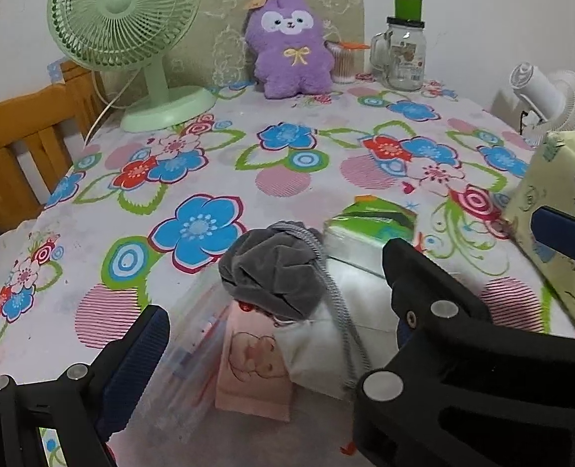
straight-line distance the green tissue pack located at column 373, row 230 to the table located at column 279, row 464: 5.5 inches
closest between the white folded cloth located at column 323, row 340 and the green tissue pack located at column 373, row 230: The white folded cloth
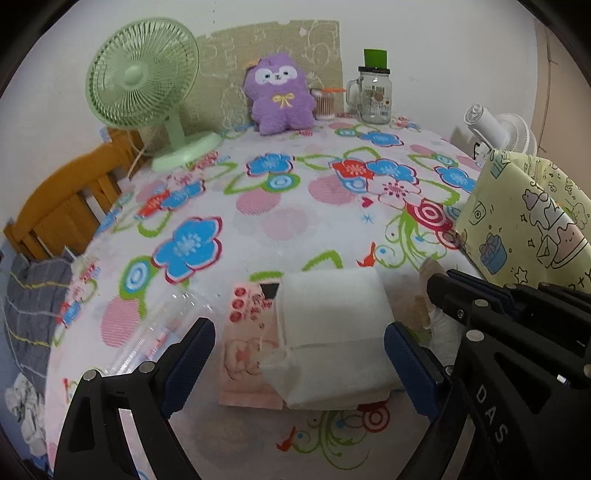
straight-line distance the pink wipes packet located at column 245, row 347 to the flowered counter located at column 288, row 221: 5.2 inches
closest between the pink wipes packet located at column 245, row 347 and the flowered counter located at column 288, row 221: The pink wipes packet
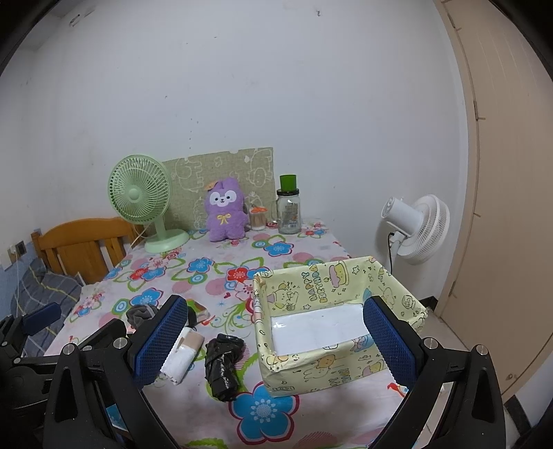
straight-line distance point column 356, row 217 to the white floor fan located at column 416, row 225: 10.3 inches
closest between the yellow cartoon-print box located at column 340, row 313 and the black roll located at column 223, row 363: The black roll
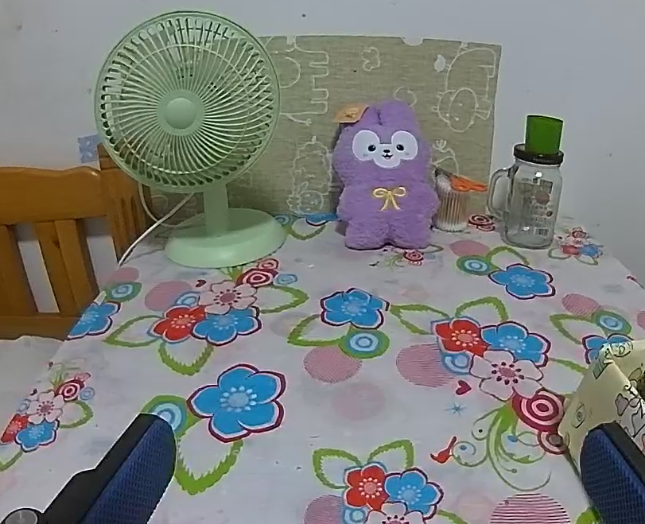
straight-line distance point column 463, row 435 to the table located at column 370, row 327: 6.6 inches
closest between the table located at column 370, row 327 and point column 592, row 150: The table located at column 370, row 327
